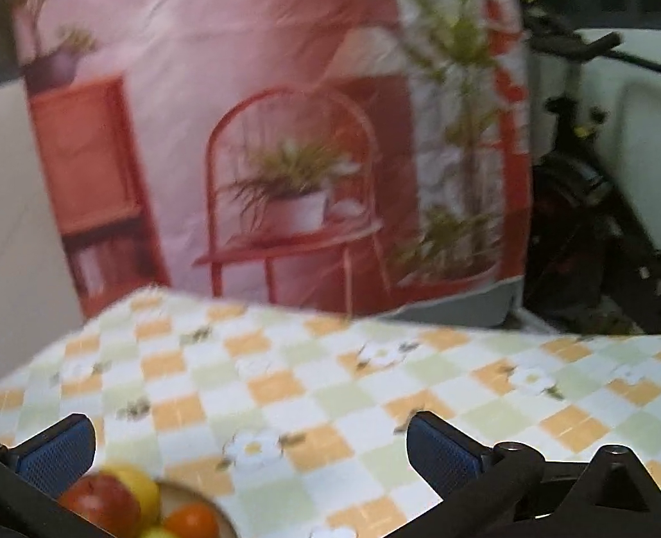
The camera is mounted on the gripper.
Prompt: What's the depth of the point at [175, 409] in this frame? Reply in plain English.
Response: 48.0 centimeters, roughly.

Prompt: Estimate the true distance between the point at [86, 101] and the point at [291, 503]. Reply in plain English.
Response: 84.7 centimeters

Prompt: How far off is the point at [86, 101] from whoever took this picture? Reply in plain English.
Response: 83.2 centimeters from the camera.

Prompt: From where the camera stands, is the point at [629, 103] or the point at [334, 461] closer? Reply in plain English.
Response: Closer: the point at [334, 461]

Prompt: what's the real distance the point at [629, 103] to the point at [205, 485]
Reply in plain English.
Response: About 155.7 centimeters apart.

